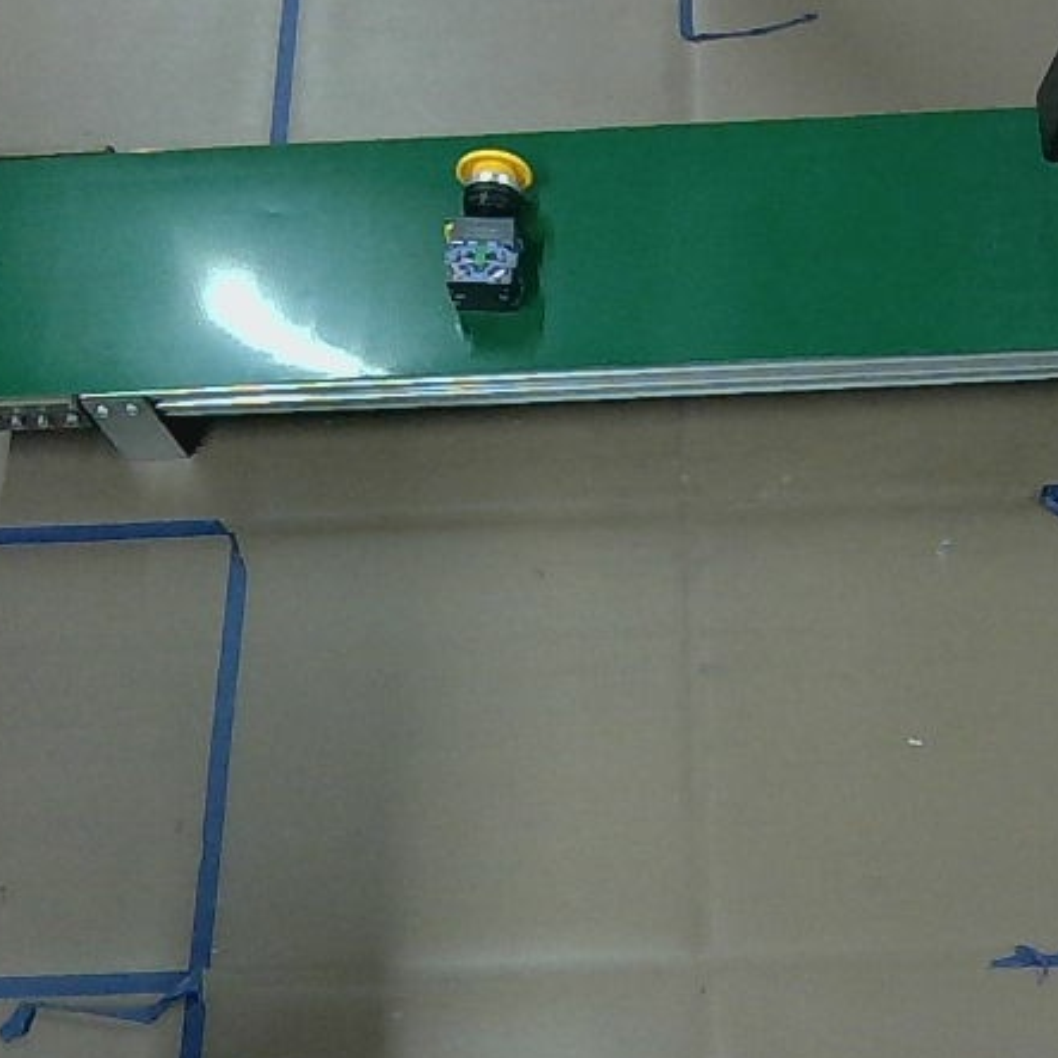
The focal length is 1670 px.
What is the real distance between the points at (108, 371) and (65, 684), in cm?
16.4
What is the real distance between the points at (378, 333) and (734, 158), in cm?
21.2
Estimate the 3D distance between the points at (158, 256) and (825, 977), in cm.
50.7
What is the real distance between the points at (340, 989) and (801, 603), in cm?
29.7
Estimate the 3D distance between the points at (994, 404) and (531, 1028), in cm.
40.4
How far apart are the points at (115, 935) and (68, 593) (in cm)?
18.8
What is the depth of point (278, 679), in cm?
85.8
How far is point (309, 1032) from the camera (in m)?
0.782
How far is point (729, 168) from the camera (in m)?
0.894
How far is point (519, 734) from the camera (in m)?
0.838
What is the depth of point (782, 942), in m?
0.788
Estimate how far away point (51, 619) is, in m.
0.878
